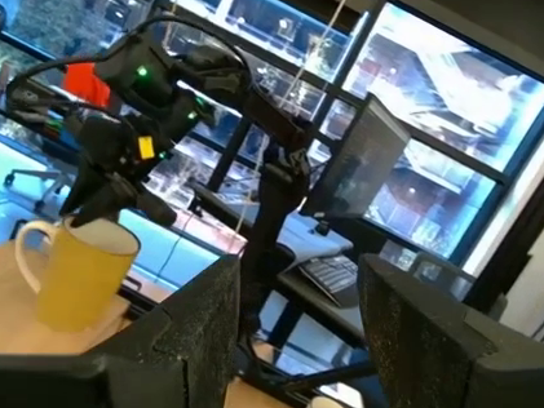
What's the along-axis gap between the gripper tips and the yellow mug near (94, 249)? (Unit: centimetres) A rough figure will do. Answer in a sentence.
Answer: The approach depth from the fingertips to the yellow mug near (94, 249) is about 32 cm.
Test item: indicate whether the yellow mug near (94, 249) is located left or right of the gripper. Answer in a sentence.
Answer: In the photo, the yellow mug near (94, 249) is found to the left of the gripper.
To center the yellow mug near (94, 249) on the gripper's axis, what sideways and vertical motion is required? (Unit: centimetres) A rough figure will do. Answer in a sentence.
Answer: It's 19 cm to the left and 16 cm down in the gripper's frame.
